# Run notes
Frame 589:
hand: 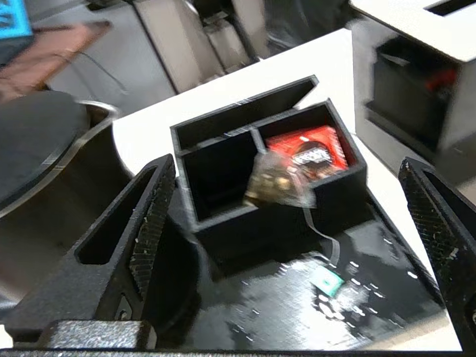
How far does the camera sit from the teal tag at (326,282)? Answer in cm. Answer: 26.8 centimeters
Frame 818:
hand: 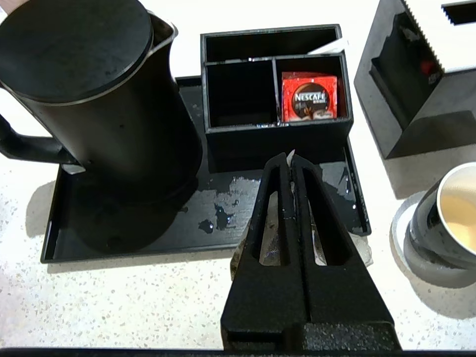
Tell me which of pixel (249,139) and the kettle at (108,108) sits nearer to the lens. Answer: the kettle at (108,108)
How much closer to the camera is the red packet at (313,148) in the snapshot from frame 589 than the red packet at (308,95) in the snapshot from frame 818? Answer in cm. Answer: 6.3 centimeters
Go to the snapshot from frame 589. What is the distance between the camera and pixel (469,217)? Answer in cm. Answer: 8.7 centimeters
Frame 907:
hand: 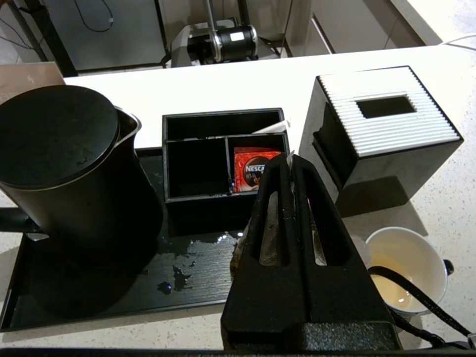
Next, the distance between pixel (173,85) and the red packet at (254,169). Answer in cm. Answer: 25.8 centimeters
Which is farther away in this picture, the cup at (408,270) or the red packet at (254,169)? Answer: the red packet
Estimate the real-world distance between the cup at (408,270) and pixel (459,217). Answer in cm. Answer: 18.3 centimeters
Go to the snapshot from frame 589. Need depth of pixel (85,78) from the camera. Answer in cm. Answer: 145.6 centimeters
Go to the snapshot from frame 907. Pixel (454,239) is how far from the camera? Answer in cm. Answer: 43.7 centimeters
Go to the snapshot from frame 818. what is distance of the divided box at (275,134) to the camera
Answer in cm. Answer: 35.5 centimeters
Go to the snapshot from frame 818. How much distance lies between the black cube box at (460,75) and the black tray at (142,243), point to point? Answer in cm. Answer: 34.9 centimeters
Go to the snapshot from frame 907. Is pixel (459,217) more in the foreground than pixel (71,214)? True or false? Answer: false
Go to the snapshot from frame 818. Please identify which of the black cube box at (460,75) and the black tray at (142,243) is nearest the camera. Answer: the black cube box
